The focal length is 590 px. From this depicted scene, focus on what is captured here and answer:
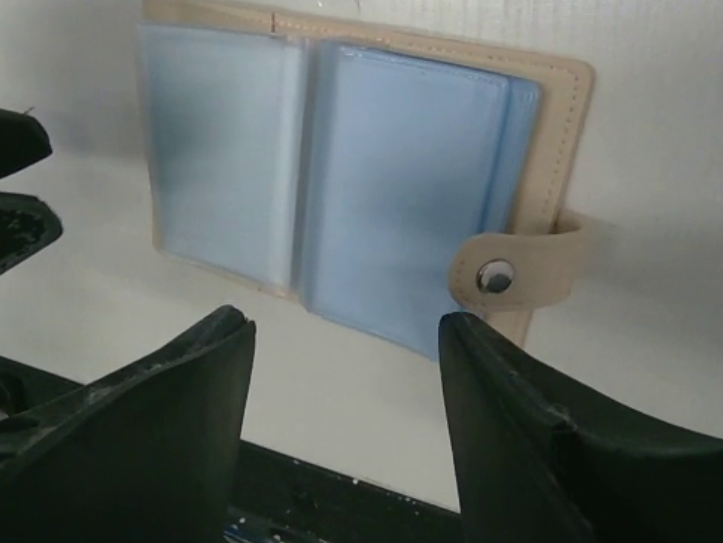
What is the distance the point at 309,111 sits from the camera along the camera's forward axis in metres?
0.192

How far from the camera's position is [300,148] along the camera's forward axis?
198 mm

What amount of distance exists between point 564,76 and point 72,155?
214 millimetres

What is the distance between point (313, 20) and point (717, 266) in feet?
0.456

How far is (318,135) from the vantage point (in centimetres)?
19.3

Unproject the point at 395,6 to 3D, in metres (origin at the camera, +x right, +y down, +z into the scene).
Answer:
(0.010, -0.079, 0.171)

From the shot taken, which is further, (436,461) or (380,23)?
(436,461)

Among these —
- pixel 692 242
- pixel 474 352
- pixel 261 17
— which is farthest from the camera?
pixel 261 17

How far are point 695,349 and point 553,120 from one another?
0.077m

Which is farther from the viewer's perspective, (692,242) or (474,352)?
(692,242)

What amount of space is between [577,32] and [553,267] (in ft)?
0.205

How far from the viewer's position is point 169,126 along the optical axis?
0.739 ft

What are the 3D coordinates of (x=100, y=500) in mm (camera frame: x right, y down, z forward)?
(-27, 24, 61)

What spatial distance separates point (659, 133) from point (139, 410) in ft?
0.462

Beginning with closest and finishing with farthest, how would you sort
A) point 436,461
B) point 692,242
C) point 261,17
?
point 692,242 → point 261,17 → point 436,461

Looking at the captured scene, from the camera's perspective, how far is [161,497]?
0.080 m

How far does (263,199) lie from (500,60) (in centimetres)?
9.7

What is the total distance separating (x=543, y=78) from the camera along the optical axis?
0.159 metres

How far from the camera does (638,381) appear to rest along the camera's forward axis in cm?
17.9

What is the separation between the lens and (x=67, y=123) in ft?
0.839

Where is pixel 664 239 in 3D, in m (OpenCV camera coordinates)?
(0.083, -0.009, 0.160)

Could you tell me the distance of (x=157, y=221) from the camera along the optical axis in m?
0.250

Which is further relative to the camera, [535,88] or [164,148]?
[164,148]
